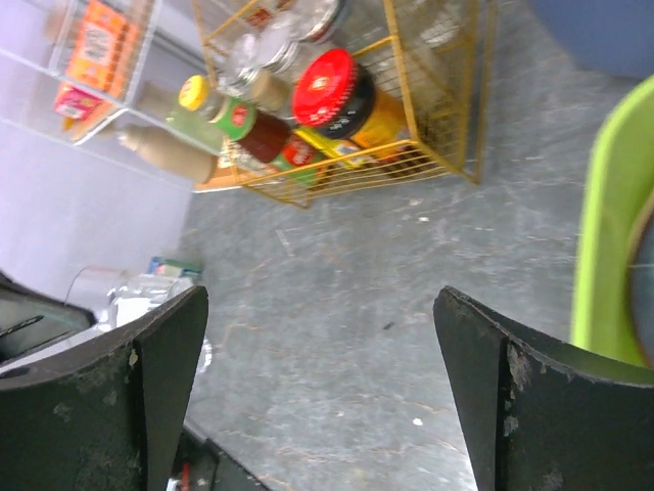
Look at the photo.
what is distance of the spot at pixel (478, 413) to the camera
10.8 centimeters or so.

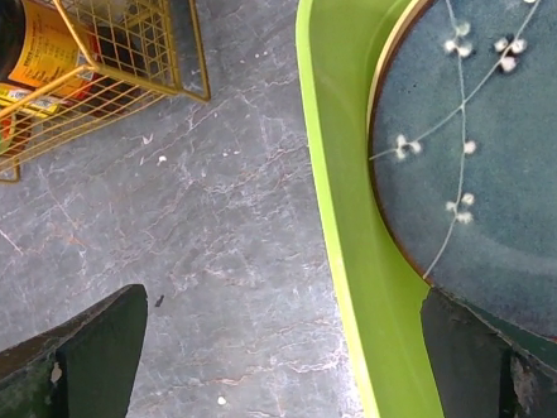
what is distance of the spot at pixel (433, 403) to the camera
27.1 centimeters or so.

